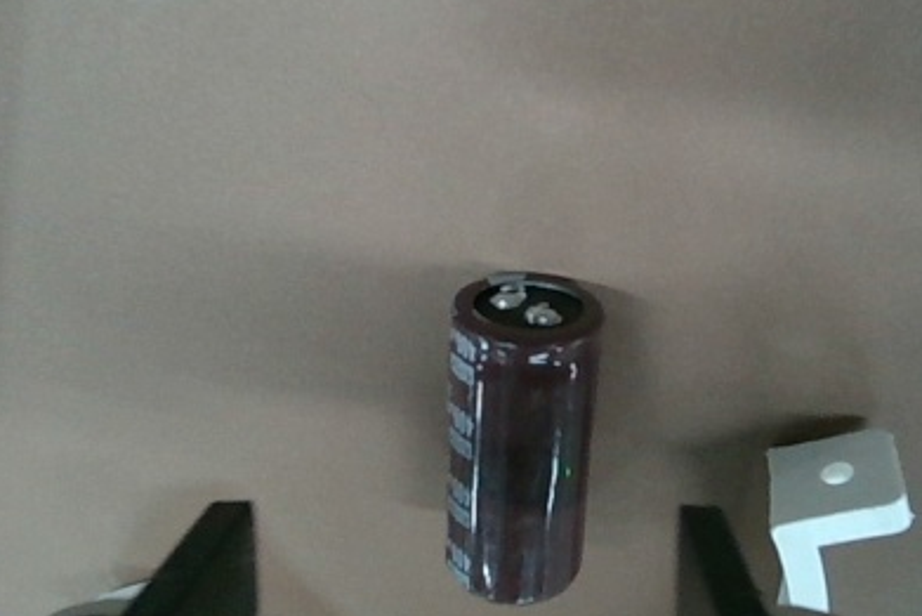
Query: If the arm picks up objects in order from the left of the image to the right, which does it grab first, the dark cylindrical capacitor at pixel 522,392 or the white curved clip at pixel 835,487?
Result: The dark cylindrical capacitor.
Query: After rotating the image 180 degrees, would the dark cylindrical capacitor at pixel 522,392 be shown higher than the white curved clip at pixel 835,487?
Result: No.
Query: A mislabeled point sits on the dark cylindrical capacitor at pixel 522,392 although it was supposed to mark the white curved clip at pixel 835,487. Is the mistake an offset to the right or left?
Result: Left.
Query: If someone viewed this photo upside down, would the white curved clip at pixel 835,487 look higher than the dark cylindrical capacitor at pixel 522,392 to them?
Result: Yes.
